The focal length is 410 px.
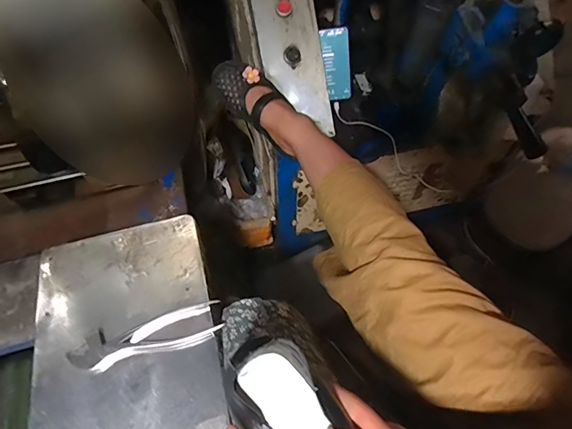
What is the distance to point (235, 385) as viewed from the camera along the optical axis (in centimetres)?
34.4

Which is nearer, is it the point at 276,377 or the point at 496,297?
the point at 276,377

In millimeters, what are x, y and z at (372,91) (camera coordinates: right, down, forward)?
(205, -294, 968)

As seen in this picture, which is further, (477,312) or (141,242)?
(141,242)

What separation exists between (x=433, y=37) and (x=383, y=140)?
230mm

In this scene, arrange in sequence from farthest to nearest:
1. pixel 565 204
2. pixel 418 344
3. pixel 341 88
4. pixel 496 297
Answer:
pixel 496 297 → pixel 565 204 → pixel 341 88 → pixel 418 344

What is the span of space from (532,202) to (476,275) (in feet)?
1.050

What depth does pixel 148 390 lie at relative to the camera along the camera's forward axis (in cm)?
49.1

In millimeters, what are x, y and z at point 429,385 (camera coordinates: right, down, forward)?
(159, 190, 453)

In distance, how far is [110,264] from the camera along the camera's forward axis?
0.568 metres

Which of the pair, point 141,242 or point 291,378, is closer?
point 291,378

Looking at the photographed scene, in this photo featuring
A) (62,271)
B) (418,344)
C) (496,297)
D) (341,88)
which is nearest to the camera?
(418,344)

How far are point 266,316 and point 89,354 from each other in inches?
8.83

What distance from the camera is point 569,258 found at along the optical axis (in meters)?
1.302

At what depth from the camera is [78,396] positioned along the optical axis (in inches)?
19.07

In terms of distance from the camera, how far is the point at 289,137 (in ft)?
2.372

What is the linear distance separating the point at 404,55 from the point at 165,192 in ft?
1.866

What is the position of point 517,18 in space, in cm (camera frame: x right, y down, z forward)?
(32.0, -27.1, 56.1)

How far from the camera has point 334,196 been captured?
62.0cm

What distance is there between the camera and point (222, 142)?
1.115m

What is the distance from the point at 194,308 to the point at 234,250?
603 mm

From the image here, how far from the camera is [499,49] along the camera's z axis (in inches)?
23.90

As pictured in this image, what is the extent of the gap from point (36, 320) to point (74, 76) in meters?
0.342
